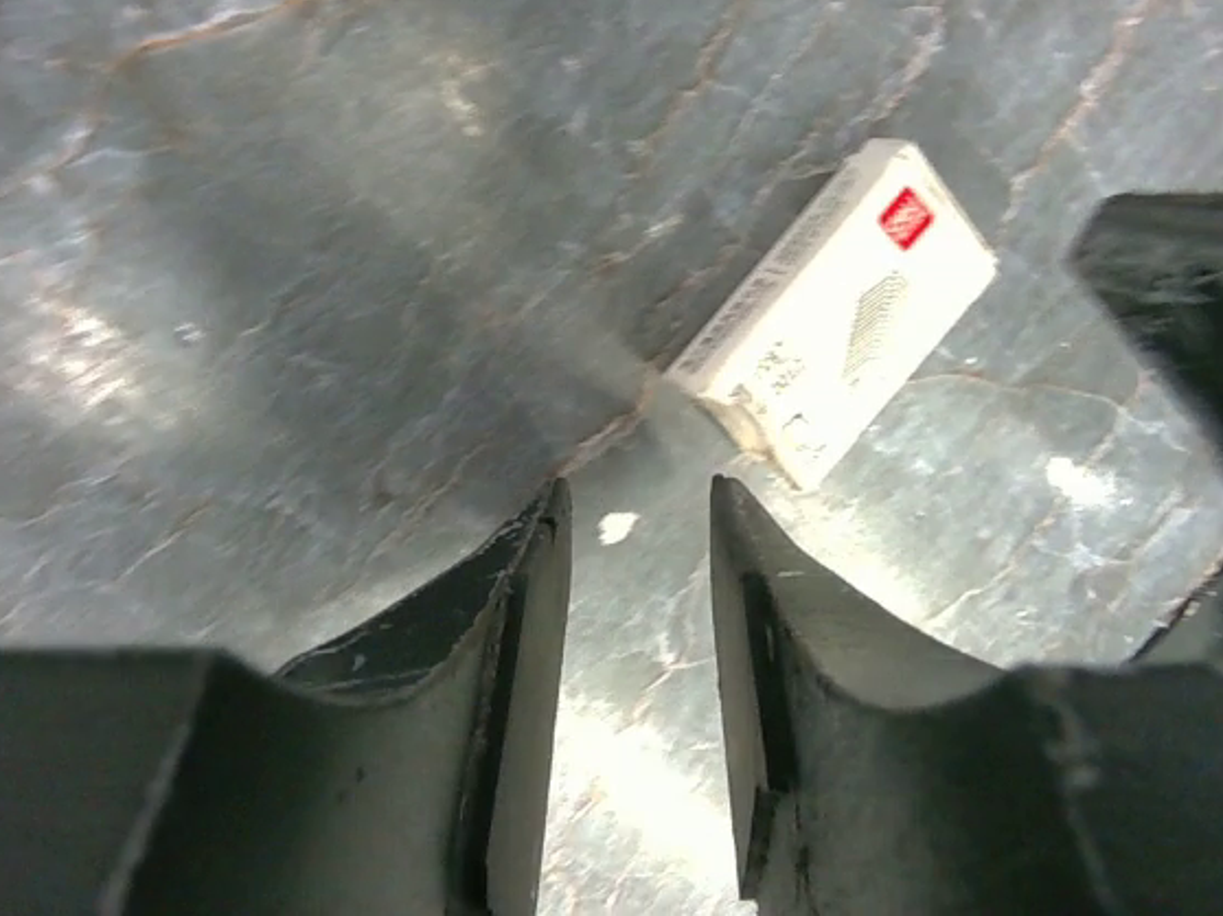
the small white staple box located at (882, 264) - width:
3.3 cm
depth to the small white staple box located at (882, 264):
14.3 cm
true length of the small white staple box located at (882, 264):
5.5 cm
